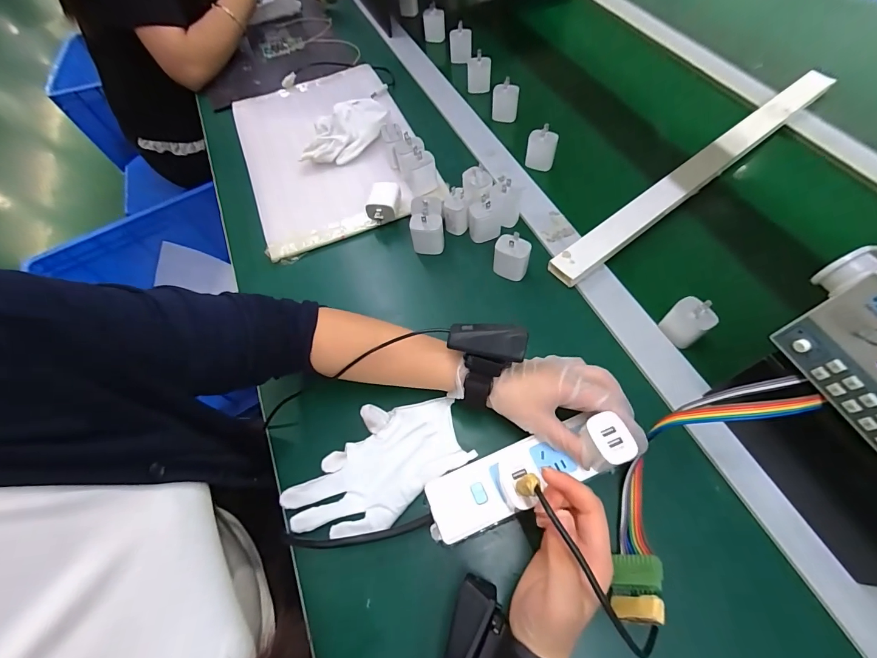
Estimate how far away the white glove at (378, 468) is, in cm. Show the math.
Edge pixels: (291, 531), (453, 399)
Real size ≈ 21.1 cm
Apparent size = √((453 − 291)² + (531 − 399)²) = 209 px
Focal length ≈ 380 px
Distance = focal length × real size / apparent size = 380 × 21.1 / 209 = 38.4 cm
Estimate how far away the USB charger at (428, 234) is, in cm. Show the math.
Edge pixels: (428, 214), (428, 255)
Real size ≈ 5.5 cm
Apparent size = 255 − 214 = 41 px
Distance = focal length × real size / apparent size = 380 × 5.5 / 41 = 51.0 cm
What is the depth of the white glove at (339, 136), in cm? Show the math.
Edge pixels: (313, 162), (376, 100)
Real size ≈ 14.3 cm
Apparent size = √((376 − 313)² + (162 − 100)²) = 88 px
Distance = focal length × real size / apparent size = 380 × 14.3 / 88 = 61.8 cm
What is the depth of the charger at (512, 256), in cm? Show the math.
Edge pixels: (515, 232), (515, 281)
Real size ≈ 6.3 cm
Apparent size = 281 − 232 = 49 px
Distance = focal length × real size / apparent size = 380 × 6.3 / 49 = 48.9 cm
